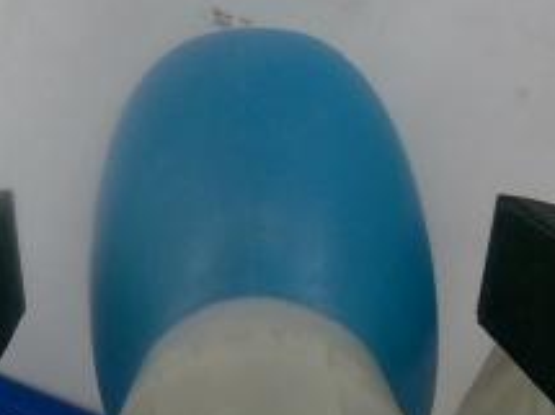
**Please estimate how far the surface at x=37, y=135 lies from the surface at x=525, y=189. Round it. Say it as you would aloud.**
eight inches

**How far from the camera would you say the surface at x=45, y=204 is? Round it. Say it as you would aloud.**
nine inches

**The surface at x=512, y=68 and the surface at x=45, y=204: distance? Round it. Say it as you would aloud.**
eight inches

**What's the distance from my viewpoint to the surface at x=37, y=135? Round it. Say it as you would aloud.**
nine inches

